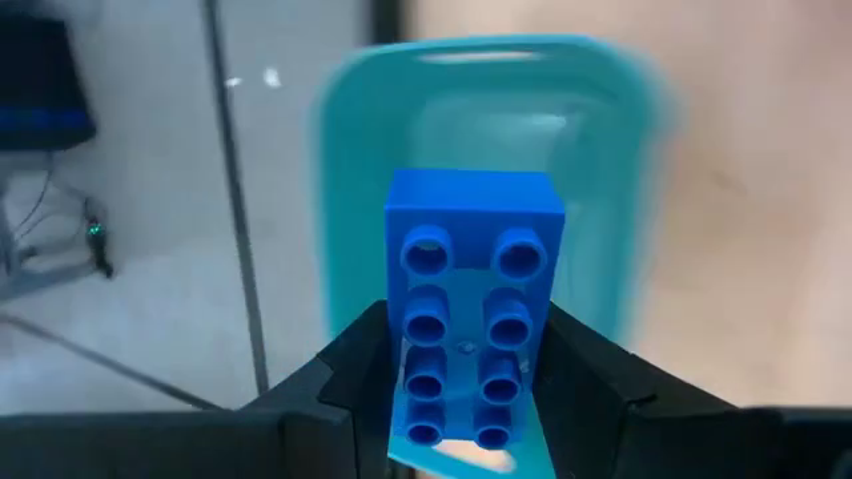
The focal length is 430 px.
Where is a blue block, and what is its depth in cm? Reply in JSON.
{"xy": [474, 221], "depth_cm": 7.8}
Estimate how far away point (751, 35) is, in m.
0.182
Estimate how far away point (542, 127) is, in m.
0.227
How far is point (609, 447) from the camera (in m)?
0.064
